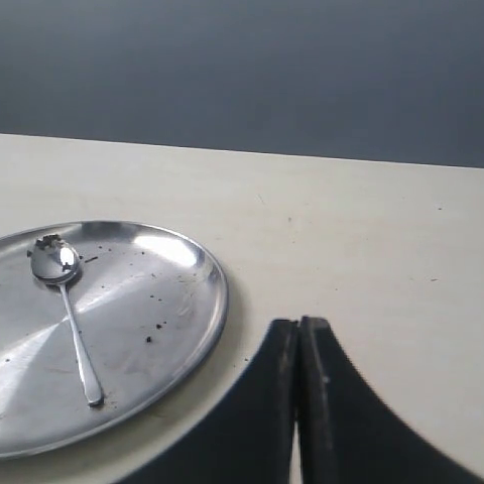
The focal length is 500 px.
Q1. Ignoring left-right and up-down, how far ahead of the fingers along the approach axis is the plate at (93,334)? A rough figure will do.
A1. Approximately 22 centimetres

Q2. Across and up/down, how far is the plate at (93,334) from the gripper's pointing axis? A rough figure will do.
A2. Left by 15 centimetres / down by 14 centimetres

